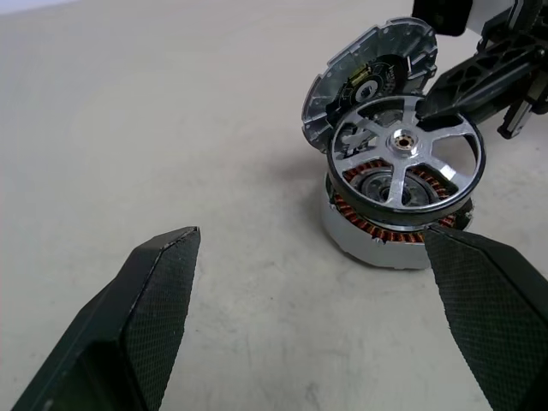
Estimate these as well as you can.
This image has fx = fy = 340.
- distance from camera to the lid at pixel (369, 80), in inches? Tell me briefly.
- 6.1 inches.
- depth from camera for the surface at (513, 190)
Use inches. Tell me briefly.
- Around 9.1 inches.
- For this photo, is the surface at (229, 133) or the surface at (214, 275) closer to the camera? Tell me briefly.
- Looks like the surface at (214, 275).
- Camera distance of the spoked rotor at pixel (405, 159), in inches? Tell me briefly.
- The camera is 6.7 inches from the spoked rotor at pixel (405, 159).
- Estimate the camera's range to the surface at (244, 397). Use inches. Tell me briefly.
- Around 5.8 inches.
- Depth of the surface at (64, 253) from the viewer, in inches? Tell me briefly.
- Close to 7.6 inches.
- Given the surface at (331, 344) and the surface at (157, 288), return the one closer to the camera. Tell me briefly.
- The surface at (157, 288), I think.
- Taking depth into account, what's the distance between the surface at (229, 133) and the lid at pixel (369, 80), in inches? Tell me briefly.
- Best guess: 5.6 inches.
